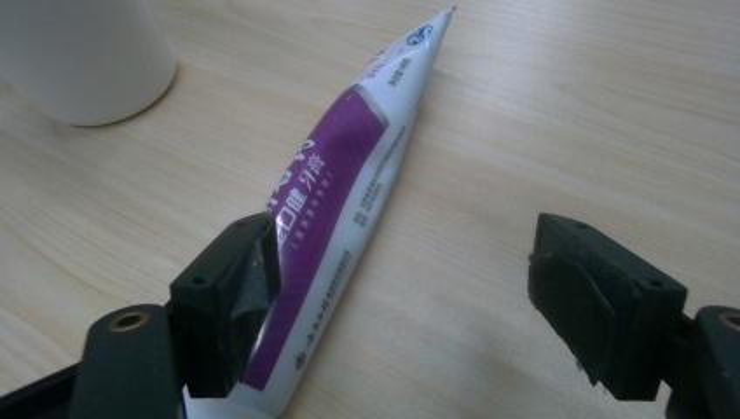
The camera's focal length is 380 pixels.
- Which is further into the scene, the spot at 98,238 or the tube near 341,175?
(A) the tube near 341,175
(B) the spot at 98,238
- (B) the spot at 98,238
- Depth of the spot at 271,173 from the viewer?
(A) 165 mm
(B) 75 mm
- (A) 165 mm
- what is distance of the spot at 711,194 to the camera
(A) 148 mm
(B) 711 mm
(C) 324 mm
- (A) 148 mm
- i need the depth for the spot at 253,379
(A) 98 mm
(B) 45 mm
- (A) 98 mm
